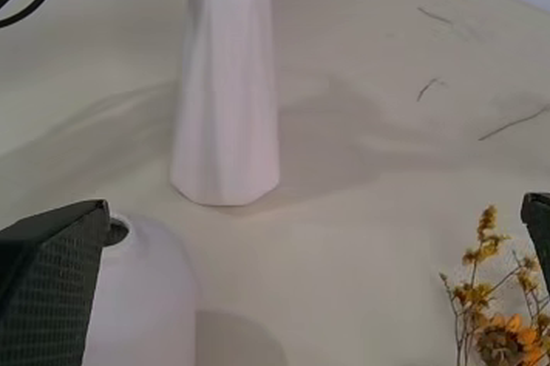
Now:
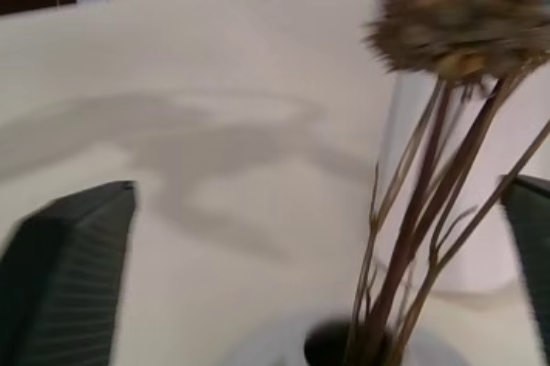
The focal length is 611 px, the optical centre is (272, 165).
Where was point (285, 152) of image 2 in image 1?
[109, 96]
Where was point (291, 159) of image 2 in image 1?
[113, 103]
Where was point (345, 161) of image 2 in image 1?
[156, 105]
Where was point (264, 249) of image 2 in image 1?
[85, 175]
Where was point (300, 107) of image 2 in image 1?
[126, 56]
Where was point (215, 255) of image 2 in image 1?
[46, 179]
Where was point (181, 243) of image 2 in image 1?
[19, 170]
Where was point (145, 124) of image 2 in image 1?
out of view
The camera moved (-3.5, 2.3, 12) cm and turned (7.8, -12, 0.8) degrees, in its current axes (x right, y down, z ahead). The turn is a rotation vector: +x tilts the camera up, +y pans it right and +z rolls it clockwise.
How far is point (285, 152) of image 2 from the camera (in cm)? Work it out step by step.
In image 1: (109, 96)
Lens distortion: small
With the camera's turn undone = (109, 96) rotated by (-7.8, 12, -0.8) degrees = (241, 182)
Parallax in x = 241 - 285 = -44 px
Pixels from centre = 241 - 272 = -31 px
Depth = (focal length * move right - pixels from centre * move ahead) / parallax = (611 * (-3.5) - (-31) * 12) / (-44) = (-2138.5 - (-372)) / (-44) = -1766.5 / (-44) = 40.1 cm
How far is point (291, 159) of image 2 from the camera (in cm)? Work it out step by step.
In image 1: (113, 103)
Lens distortion: small
With the camera's turn undone = (113, 103) rotated by (-7.8, 12, -0.8) degrees = (245, 189)
Parallax in x = 245 - 291 = -46 px
Pixels from centre = 245 - 272 = -27 px
Depth = (focal length * move right - pixels from centre * move ahead) / parallax = (611 * (-3.5) - (-27) * 12) / (-46) = (-2138.5 - (-324)) / (-46) = -1814.5 / (-46) = 39.4 cm
